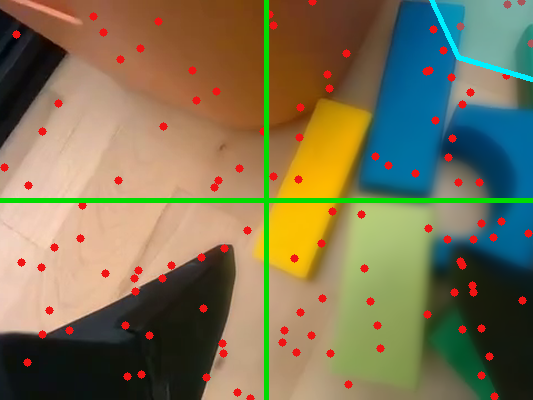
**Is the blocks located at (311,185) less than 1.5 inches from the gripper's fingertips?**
No

